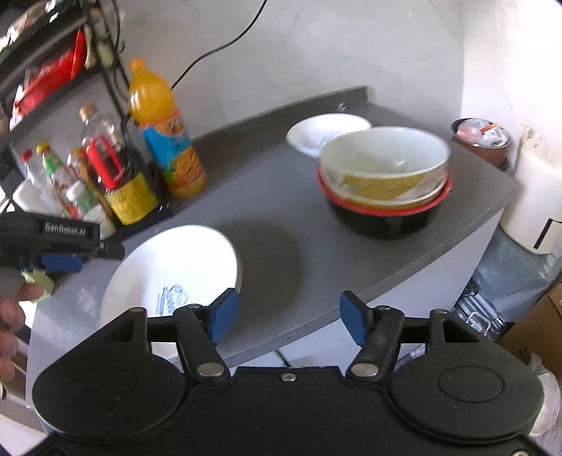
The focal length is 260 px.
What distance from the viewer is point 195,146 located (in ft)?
1.922

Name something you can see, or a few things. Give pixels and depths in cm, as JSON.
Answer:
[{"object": "red-rimmed black bowl", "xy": [386, 219], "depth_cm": 25.4}, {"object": "cream-and-yellow bowl", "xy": [385, 165], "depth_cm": 33.3}]

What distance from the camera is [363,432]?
0.037 metres

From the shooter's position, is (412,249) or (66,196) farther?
(66,196)

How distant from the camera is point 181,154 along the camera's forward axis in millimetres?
431

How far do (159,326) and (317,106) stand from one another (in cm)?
67.8

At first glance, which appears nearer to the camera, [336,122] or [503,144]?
[336,122]

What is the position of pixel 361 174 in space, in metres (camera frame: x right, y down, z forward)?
(0.068, -0.053, 0.234)

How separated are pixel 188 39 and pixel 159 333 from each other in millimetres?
602

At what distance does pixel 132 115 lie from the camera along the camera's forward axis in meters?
0.364

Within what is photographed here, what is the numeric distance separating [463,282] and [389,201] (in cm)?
46.1

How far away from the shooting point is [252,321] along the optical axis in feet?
0.919

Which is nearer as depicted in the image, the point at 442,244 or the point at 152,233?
the point at 442,244

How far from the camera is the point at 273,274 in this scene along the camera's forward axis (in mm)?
321

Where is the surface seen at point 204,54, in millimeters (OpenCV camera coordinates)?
(-190, -399, 466)

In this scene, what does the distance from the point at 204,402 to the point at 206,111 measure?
0.632 m

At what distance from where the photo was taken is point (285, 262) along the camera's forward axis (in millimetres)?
331

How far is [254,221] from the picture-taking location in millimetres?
399
